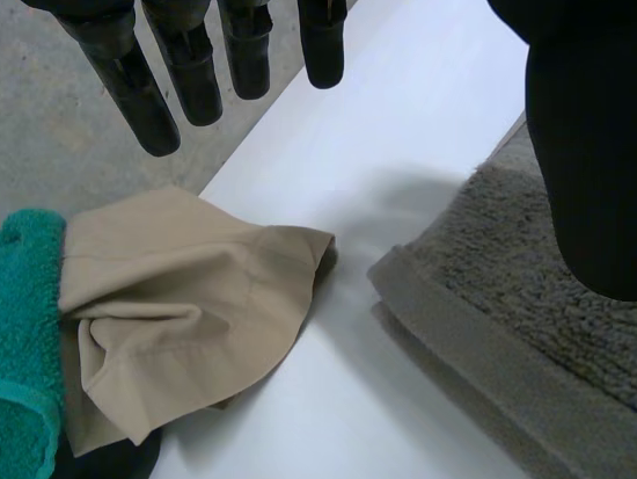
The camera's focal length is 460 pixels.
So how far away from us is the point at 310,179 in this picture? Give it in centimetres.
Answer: around 31.9 cm
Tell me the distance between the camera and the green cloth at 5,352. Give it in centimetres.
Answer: around 20.4 cm
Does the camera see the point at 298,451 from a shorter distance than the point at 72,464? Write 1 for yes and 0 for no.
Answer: 1
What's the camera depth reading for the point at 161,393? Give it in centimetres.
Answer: around 18.4 cm
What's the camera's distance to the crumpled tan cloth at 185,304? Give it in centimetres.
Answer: around 22.1 cm
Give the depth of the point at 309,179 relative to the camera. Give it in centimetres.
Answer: around 32.0 cm
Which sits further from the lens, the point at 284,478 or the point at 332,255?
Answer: the point at 332,255
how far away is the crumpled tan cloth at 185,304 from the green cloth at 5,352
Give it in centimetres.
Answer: around 7.9 cm
